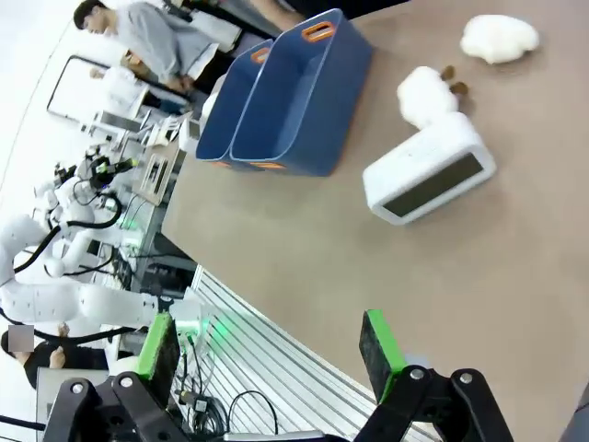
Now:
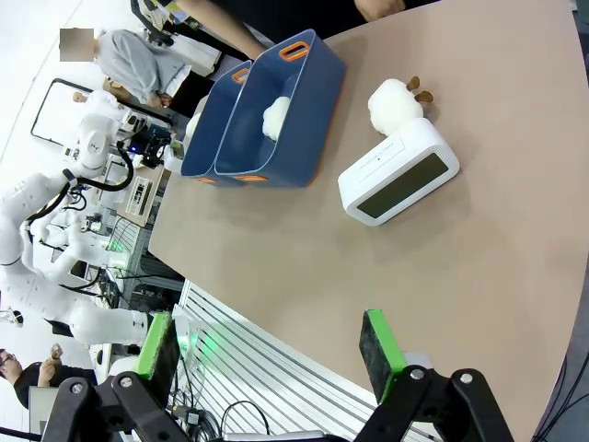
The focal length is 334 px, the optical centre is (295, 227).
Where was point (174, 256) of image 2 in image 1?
[187, 240]
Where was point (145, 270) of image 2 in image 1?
[159, 249]
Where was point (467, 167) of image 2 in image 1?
[504, 168]
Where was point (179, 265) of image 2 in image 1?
[192, 250]
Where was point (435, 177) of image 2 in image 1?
[469, 177]
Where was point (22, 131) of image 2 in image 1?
[37, 108]
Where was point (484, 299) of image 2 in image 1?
[513, 315]
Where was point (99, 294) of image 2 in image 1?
[112, 272]
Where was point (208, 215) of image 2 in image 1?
[223, 200]
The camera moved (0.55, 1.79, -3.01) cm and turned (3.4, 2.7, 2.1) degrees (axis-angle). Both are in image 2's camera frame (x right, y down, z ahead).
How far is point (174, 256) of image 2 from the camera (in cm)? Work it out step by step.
In image 1: (187, 240)
Lens distortion: small
Corrected for the turn = (187, 240) rotated by (-3.4, -2.7, -2.1) degrees = (170, 265)
Disparity in y = 265 - 256 = 9 px, too small to triangulate
Estimated depth ~ 91.1 cm
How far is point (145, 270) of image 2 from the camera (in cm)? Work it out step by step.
In image 1: (159, 249)
Lens distortion: too large to triangulate
Estimated depth ~ 215.2 cm
